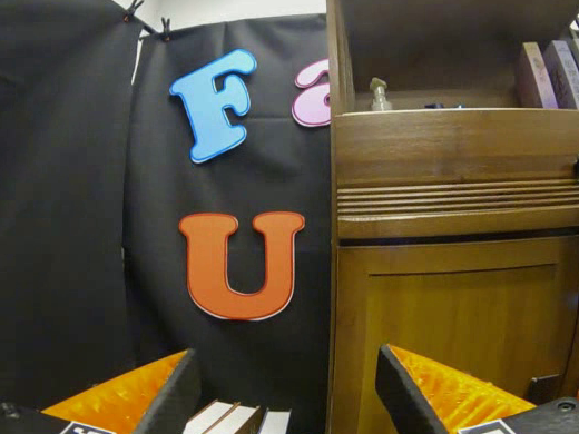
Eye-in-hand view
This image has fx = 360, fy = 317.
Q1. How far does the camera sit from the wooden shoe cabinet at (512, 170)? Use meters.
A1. 0.313 m

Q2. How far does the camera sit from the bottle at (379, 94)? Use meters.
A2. 0.687 m

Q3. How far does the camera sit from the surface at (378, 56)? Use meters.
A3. 0.743 m

